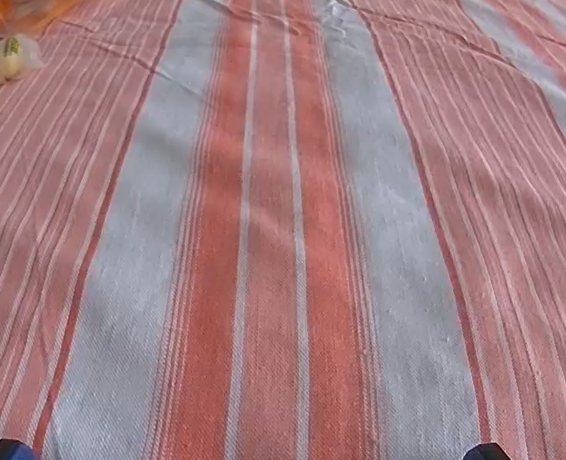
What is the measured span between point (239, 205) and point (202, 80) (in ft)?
0.27

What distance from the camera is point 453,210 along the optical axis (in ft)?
0.53

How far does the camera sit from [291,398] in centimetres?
11.3

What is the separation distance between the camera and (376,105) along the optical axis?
0.20 meters

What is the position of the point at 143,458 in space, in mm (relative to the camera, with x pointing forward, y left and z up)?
(99, 30, -49)

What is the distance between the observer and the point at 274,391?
11.4 centimetres

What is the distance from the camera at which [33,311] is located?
0.12 m

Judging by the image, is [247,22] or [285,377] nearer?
[285,377]

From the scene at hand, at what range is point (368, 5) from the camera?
11.34 inches

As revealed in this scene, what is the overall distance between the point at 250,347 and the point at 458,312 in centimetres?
5.7

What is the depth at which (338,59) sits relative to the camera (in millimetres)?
231

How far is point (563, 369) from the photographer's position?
122 mm

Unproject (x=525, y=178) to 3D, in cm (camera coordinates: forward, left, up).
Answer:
(17.8, -9.1, 2.2)

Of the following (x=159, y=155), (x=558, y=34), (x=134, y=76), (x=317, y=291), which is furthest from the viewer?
(x=558, y=34)

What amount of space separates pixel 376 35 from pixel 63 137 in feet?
0.54

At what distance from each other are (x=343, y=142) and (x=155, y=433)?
121 mm

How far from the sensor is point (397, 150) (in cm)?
18.1

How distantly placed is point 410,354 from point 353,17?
0.691 ft

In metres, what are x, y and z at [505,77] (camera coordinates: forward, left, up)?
(0.230, -0.110, 0.078)

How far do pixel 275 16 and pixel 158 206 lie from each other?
0.16 m

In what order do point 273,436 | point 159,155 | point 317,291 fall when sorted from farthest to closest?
point 159,155 → point 317,291 → point 273,436

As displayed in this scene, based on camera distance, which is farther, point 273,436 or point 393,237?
point 393,237

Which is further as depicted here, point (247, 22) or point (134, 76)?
point (247, 22)
